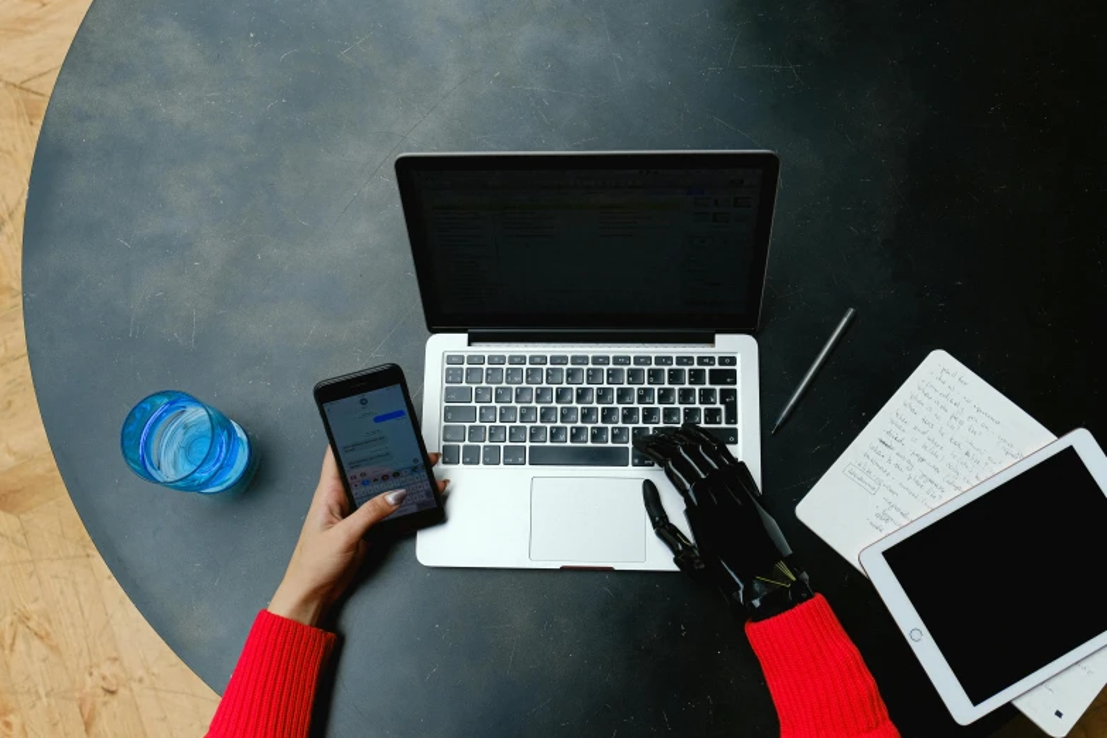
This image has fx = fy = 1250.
Please estimate how far the laptop at (580, 338) lies from the lined paper page at (918, 455).
a: 30.8cm b: 10.0cm c: 5.7cm d: 17.5cm
a
In the actual world, the black smartphone at (379, 444) is how far from the blue glass at (184, 444)?
a: 5.7cm b: 10.2cm c: 18.4cm
c
Could you estimate how far the laptop keyboard is from the camera?
a: 108.9cm b: 176.9cm c: 466.7cm d: 287.4cm
a
How far does the spot at pixel (355, 218) lie from the point of view of this shot?
a: 115.4cm b: 56.1cm
a
The pen is how far from the camera?
a: 109.6cm b: 178.6cm
a
How far is the laptop at (580, 338) from me, looking through this camera?
a: 230.7cm b: 110.5cm c: 1007.1cm d: 482.1cm
b
Find the depth of the spot at pixel (1063, 156).
a: 113.6cm b: 205.1cm c: 370.6cm
a
